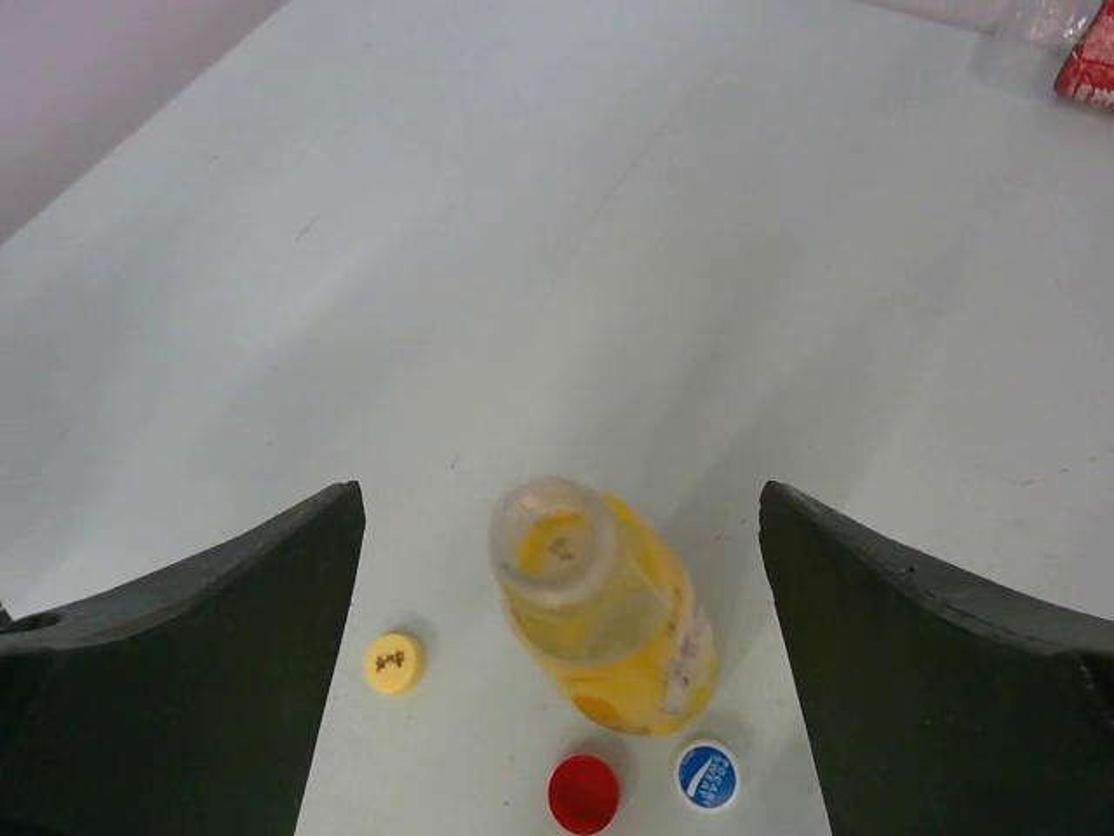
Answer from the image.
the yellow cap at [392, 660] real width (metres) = 0.031
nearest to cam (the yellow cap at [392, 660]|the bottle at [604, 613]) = bottle
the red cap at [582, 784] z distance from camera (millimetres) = 310
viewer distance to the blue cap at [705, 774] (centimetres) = 29.8
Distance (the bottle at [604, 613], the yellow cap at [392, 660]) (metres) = 0.213
